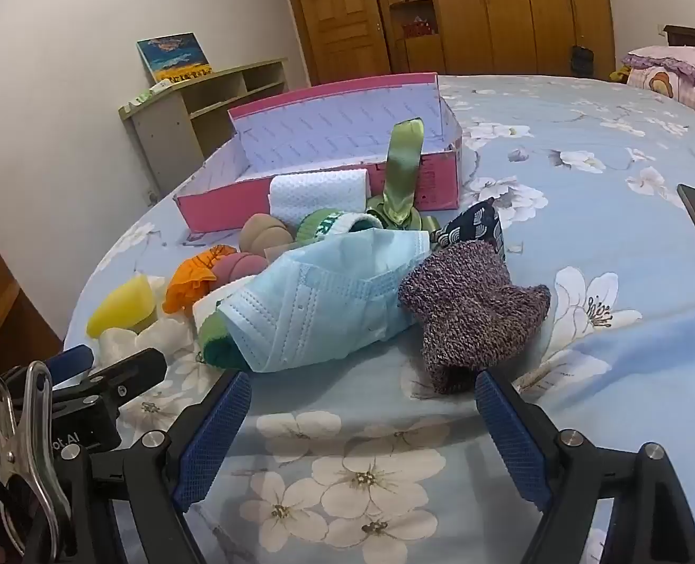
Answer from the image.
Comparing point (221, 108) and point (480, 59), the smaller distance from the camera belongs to point (221, 108).
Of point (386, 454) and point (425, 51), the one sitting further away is point (425, 51).
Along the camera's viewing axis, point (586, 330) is 0.14 meters out.
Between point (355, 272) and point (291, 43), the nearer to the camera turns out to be point (355, 272).
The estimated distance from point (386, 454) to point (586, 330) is 0.13 meters.
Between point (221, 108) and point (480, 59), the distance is 2.09 meters.
